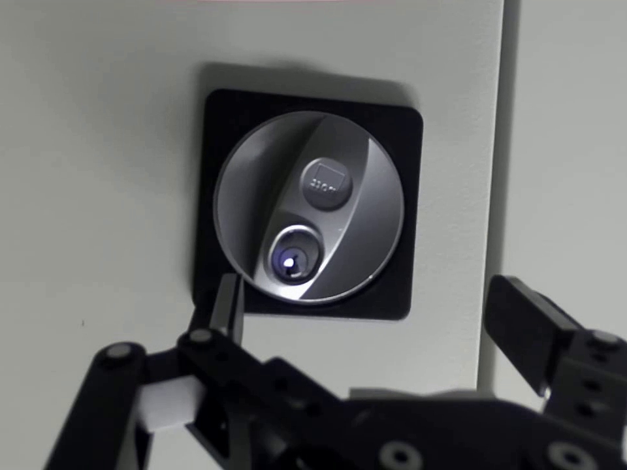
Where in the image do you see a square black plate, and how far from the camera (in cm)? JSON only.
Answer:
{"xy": [398, 134], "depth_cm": 18.3}

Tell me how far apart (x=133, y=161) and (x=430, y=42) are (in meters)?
0.129

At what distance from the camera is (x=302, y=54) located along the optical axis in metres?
0.179

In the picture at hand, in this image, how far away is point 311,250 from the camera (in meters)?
0.165

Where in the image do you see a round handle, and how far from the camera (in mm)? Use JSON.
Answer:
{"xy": [309, 207], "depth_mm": 163}

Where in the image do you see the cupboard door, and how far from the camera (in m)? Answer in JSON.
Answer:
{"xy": [25, 196], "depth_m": 0.159}

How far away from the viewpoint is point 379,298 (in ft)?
0.595

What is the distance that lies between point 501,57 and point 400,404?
164 millimetres

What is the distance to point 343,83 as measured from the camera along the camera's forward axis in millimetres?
182

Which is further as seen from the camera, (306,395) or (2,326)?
(2,326)

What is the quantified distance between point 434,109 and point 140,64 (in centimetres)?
11.9

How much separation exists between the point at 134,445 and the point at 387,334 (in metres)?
0.121

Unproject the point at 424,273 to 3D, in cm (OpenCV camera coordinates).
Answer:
(4.5, 1.6, 18.9)

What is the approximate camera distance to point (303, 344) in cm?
18.0

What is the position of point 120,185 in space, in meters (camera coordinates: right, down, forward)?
(-0.074, -0.019, 0.166)

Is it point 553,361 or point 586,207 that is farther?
point 586,207

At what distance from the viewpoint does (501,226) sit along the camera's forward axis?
196mm

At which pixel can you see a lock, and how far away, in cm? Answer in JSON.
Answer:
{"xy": [296, 254], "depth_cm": 16.3}

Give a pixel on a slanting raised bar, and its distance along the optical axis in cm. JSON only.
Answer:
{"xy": [346, 147], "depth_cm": 17.1}

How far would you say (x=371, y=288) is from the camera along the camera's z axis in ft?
0.592

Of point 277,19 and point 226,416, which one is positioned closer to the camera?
point 226,416

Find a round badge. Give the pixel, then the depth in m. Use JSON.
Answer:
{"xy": [326, 183], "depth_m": 0.167}

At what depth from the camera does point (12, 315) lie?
15.9cm
